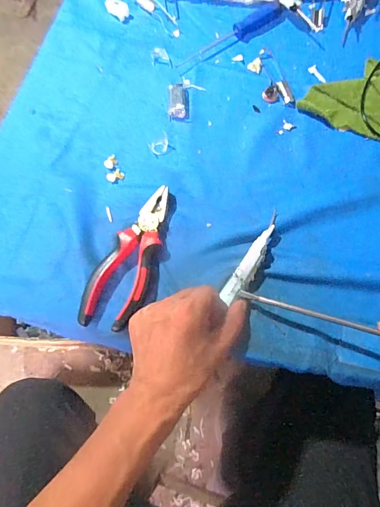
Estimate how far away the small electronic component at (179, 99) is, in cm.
45.2
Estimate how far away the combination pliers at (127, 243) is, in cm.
37.5
